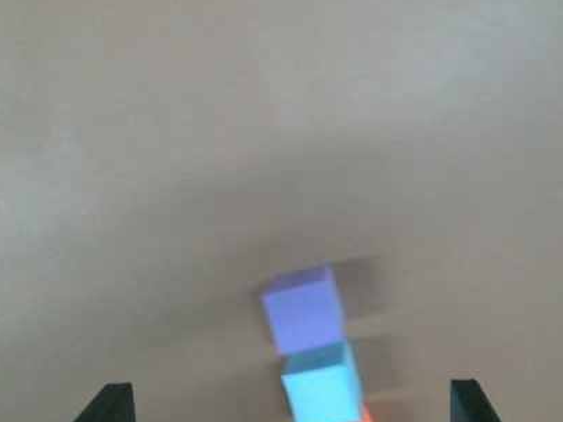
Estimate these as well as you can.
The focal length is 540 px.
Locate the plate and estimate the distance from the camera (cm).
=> No plate in view
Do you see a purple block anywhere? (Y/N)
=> Y
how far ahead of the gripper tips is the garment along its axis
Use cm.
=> No garment in view
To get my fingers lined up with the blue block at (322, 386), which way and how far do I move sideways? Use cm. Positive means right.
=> 0.9
